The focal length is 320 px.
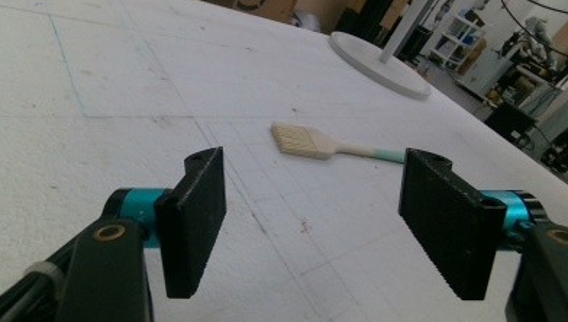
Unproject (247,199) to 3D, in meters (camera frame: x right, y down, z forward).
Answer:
(-0.021, 0.022, 0.178)

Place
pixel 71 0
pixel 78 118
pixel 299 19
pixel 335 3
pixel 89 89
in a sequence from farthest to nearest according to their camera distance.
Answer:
1. pixel 335 3
2. pixel 299 19
3. pixel 71 0
4. pixel 89 89
5. pixel 78 118

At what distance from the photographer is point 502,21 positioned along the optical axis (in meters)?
3.579

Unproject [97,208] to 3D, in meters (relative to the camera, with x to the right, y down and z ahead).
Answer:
(-0.080, 0.020, 0.136)

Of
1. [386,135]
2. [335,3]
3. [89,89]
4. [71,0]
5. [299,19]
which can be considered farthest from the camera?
[335,3]

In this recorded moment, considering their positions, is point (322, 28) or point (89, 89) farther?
point (322, 28)

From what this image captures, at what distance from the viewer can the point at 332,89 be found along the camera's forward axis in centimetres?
37.5

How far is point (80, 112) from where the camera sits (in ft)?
0.568

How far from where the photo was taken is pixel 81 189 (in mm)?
139

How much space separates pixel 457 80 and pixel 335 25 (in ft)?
6.121

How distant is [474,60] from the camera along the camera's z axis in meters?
3.766

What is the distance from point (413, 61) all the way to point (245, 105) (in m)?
3.855

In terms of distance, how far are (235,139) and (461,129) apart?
420 millimetres

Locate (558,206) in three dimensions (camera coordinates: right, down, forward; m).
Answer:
(0.363, 0.060, 0.413)

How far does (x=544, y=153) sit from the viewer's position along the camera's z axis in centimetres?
279.3

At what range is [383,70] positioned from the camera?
51.8 centimetres

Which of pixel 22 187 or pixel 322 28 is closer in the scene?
pixel 22 187

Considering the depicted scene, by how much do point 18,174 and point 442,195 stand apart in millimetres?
161

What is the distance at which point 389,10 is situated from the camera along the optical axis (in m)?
1.582

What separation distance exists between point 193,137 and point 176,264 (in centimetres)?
13.7

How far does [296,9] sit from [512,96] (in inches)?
108.53

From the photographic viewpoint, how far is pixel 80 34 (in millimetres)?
232

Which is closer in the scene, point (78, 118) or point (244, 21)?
point (78, 118)
